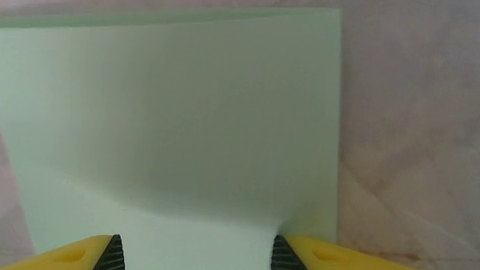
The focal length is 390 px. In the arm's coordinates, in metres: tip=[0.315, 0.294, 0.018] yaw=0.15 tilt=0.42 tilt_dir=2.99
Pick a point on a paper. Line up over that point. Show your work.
Paper: pixel (178, 132)
Spot straight below the gripper: (209, 237)
Gap right in the picture: about -0.007 m
Gap up in the picture: about 0.028 m
Picture right, in the arm's axes = (cos(yaw), sin(yaw)) = (cos(0.15), sin(0.15)) = (0.989, 0.149)
Picture up, in the arm's axes = (-sin(yaw), cos(yaw)) = (-0.149, 0.989)
Move = gap right * picture right + gap up * picture up = -0.007 * (0.989, 0.149) + 0.028 * (-0.149, 0.989) = (-0.011, 0.027) m
New position = tip + move = (0.315, 0.294) + (-0.011, 0.027) = (0.304, 0.321) m
Length of the move = sqrt((-0.011)^2 + 0.027^2) = 0.029 m
Lined up already (within 0.02 m)? 0.029 >= 0.02, so no
